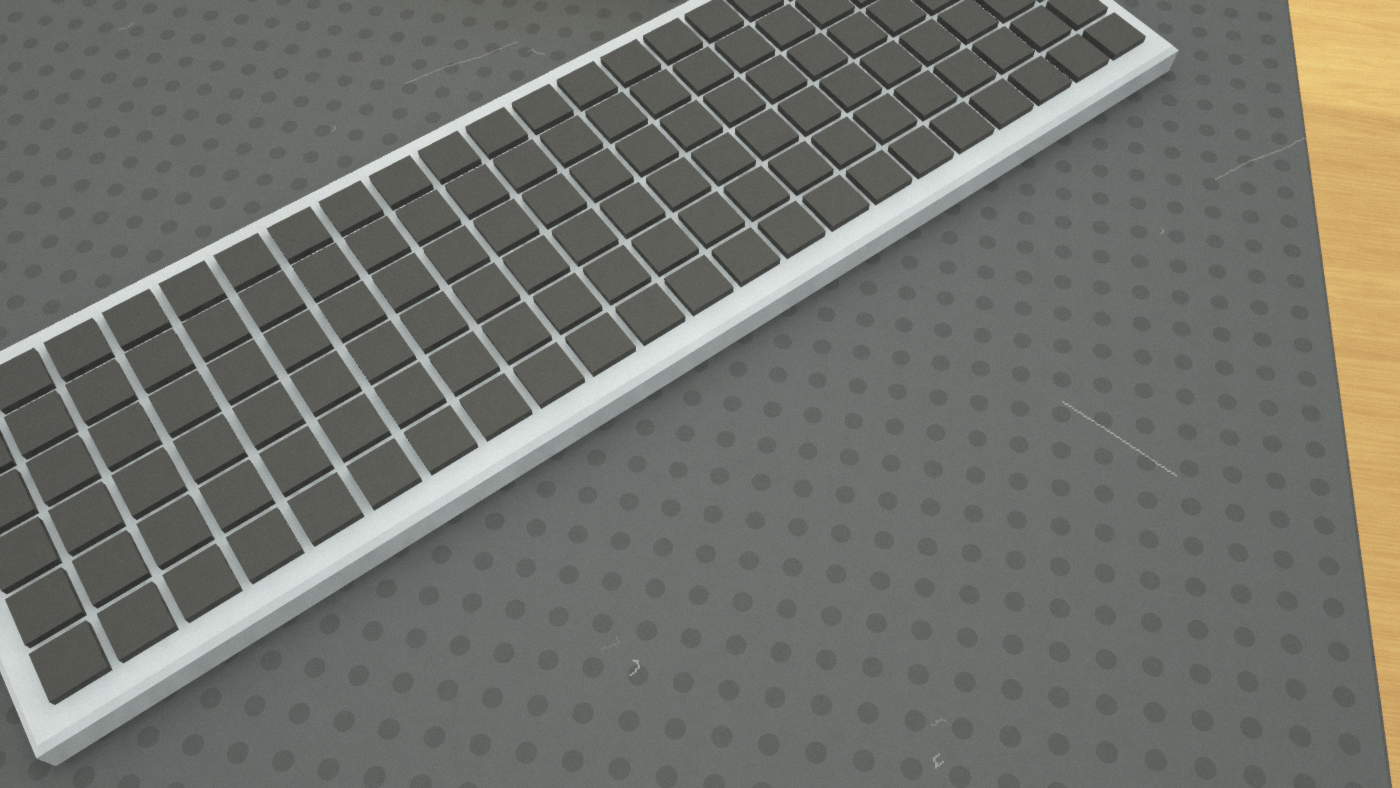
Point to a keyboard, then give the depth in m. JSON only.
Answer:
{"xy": [482, 313], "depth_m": 0.355}

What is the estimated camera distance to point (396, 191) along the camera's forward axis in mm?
380

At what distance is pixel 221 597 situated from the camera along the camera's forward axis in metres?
0.309

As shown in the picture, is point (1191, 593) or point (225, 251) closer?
point (1191, 593)

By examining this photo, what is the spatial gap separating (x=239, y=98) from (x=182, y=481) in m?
0.170

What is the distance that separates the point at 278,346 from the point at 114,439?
54mm

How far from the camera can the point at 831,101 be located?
1.320 ft

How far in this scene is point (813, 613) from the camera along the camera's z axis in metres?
0.323

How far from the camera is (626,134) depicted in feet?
1.295

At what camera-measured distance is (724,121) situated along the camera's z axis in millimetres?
397

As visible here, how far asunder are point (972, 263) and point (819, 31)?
110 millimetres

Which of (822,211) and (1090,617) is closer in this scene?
(1090,617)

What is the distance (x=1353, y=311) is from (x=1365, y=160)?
0.231 m

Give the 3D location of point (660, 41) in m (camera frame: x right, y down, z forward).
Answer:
(-0.015, -0.130, 0.414)

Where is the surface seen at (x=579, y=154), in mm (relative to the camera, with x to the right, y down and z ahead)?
(-42, -83, 387)

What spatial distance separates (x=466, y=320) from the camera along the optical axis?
357 mm

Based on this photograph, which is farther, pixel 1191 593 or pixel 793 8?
pixel 793 8

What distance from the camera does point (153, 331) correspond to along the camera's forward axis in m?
0.353
